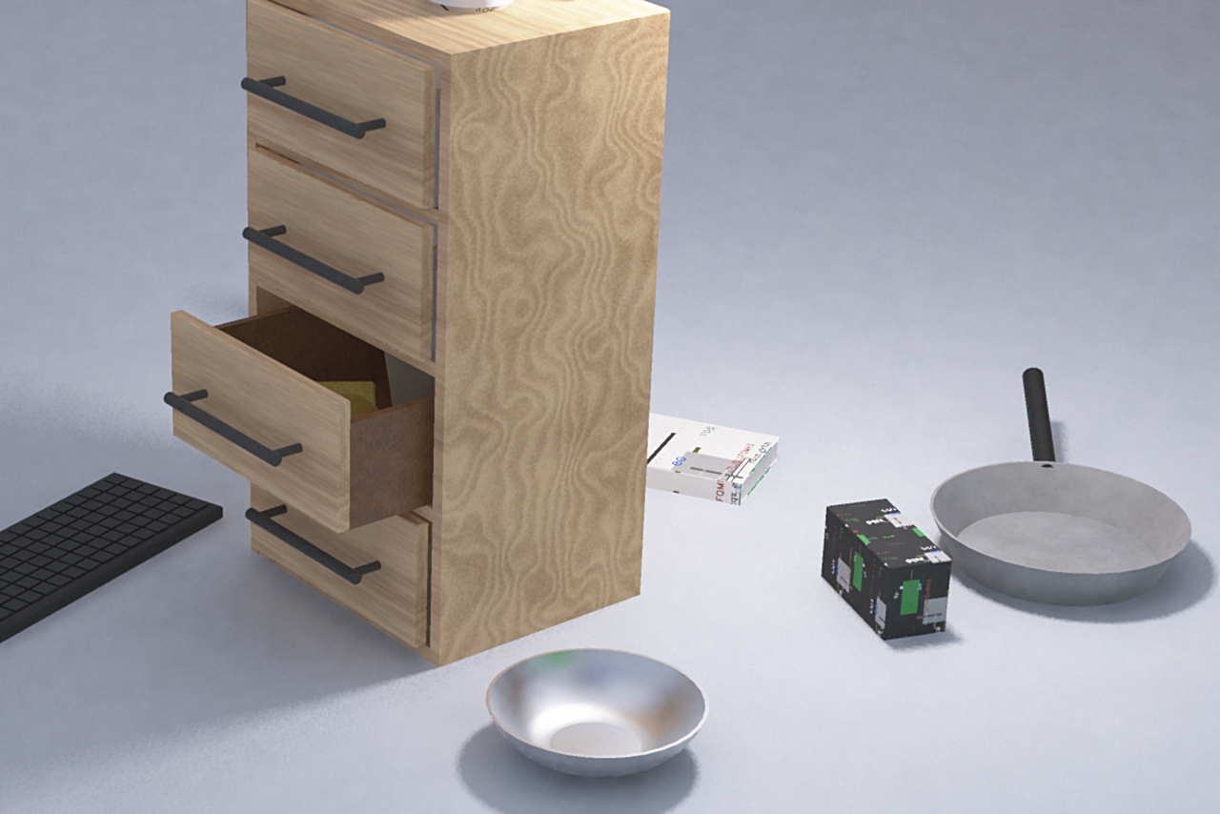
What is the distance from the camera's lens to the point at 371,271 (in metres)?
2.331

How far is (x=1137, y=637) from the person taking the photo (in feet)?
8.256

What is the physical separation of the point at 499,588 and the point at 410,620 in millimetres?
82

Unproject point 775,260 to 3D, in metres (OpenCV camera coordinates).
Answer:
(0.194, -0.172, 3.356)

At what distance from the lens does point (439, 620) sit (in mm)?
2395

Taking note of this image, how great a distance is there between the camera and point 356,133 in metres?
2.243

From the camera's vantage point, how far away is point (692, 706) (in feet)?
7.562

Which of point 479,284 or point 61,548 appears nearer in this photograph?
point 479,284

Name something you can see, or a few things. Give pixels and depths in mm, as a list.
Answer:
- pan [1057,523]: 2715 mm

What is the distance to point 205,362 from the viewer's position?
2.406m

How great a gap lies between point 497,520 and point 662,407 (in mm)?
570

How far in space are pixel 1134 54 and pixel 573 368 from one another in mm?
2053

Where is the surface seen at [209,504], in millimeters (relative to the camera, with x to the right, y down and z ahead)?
(-371, 91, 2653)

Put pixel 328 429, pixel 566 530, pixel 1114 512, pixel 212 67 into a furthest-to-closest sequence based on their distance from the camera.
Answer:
pixel 212 67 > pixel 1114 512 > pixel 566 530 > pixel 328 429

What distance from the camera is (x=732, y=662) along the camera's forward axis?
2.442 metres

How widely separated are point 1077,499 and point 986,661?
324 millimetres

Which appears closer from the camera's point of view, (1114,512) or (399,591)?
(399,591)

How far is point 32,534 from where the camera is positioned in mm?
2574
